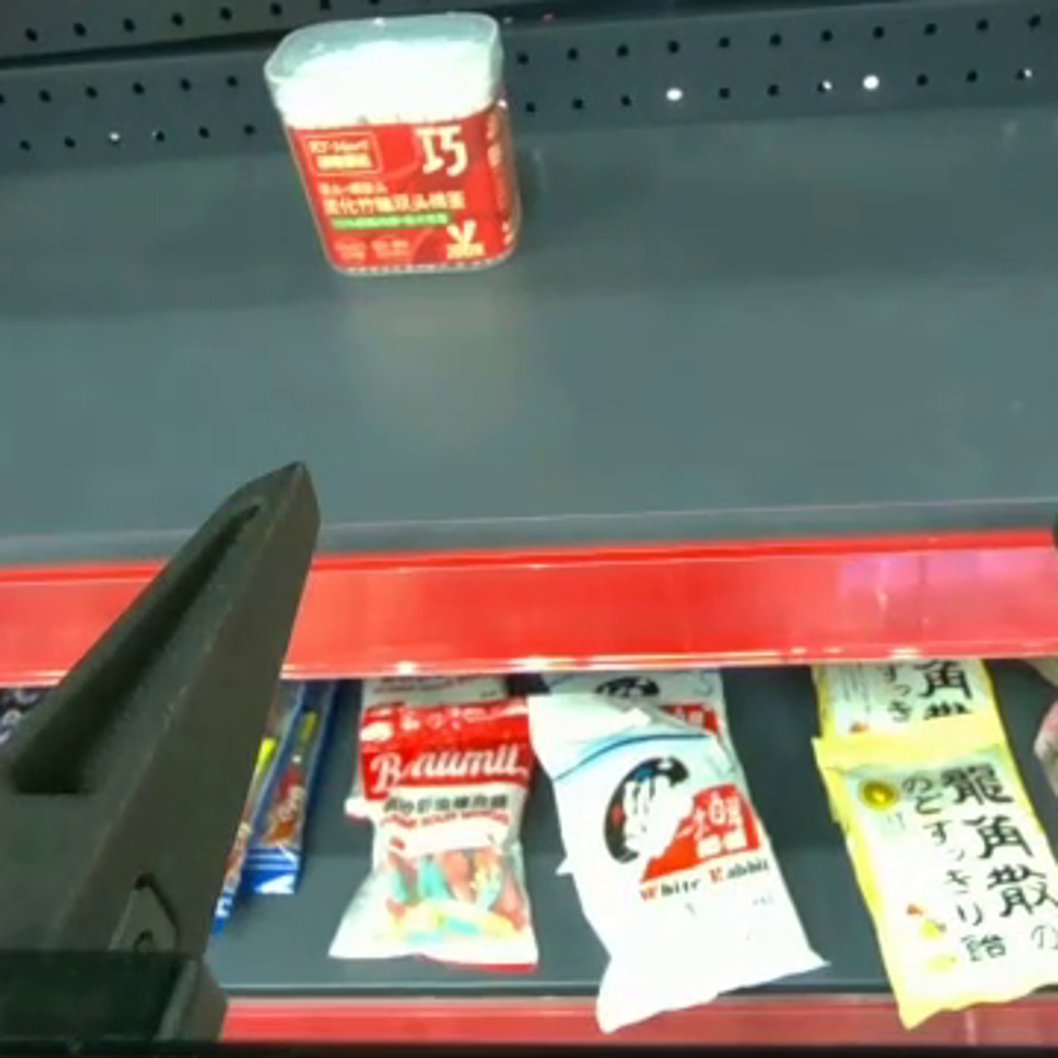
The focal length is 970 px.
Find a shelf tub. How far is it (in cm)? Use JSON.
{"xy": [389, 145], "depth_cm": 37.1}
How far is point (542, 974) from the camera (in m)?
0.599
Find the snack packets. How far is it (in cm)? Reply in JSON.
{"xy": [668, 853], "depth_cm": 60.0}
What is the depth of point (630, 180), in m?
0.462
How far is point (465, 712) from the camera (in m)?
0.698
